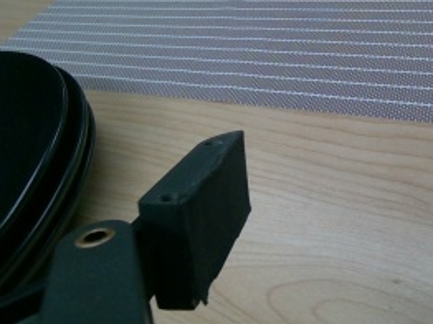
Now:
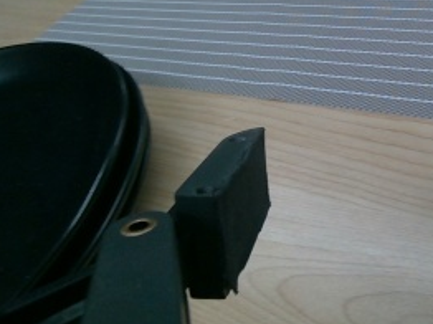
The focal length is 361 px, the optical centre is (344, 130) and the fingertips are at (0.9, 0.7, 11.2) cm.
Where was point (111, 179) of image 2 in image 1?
[45, 180]
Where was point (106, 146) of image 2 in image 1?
[44, 148]
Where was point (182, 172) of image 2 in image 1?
[130, 174]
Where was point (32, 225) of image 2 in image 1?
out of view
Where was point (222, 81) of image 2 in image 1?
[173, 85]
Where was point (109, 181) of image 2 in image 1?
[44, 182]
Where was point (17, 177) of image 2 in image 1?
out of view
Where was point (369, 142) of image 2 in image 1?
[305, 140]
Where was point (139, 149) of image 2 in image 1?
[79, 151]
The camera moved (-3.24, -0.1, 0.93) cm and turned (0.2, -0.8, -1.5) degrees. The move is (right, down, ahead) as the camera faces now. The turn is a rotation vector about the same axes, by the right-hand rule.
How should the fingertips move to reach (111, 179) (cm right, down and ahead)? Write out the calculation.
In image 1: (45, 180)
Lens distortion: small
Without the rotation = (45, 180) rotated by (-0.2, 0.8, 1.5) degrees = (52, 173)
Parallax in x = 52 - 111 = -59 px
Pixels from centre = 52 - 344 = -292 px
Depth = (focal length * move right - pixels from centre * move ahead) / parallax = (361 * (-3.24) - (-292) * 0.93) / (-59) = (-1169.64 - (-271.56)) / (-59) = -898.08 / (-59) = 15.2 cm
Right of the camera: about -10.0 cm
Down from the camera: about 2.1 cm
From the fingertips = (right, down, depth) - fingertips = (-10.0, 2.1, 15.2) - (0.9, 0.7, 11.2) = (-10.9, 1.4, 4.0) cm
If I closed now, would that point be between the fingertips? no
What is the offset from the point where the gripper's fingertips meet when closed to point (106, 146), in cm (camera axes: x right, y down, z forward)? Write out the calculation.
In image 1: (44, 148)
Lens distortion: small
Without the rotation = (44, 148) rotated by (-0.2, 0.8, 1.5) degrees = (52, 141)
Parallax in x = 52 - 106 = -54 px
Pixels from centre = 52 - 344 = -292 px
Depth = (focal length * move right - pixels from centre * move ahead) / parallax = (361 * (-3.24) - (-292) * 0.93) / (-54) = (-1169.64 - (-271.56)) / (-54) = -898.08 / (-54) = 16.6 cm
Right of the camera: about -11.1 cm
Down from the camera: about 0.7 cm
From the fingertips = (right, down, depth) - fingertips = (-11.1, 0.7, 16.6) - (0.9, 0.7, 11.2) = (-12.0, 0.0, 5.4) cm
If I closed now, would that point be between the fingertips? no
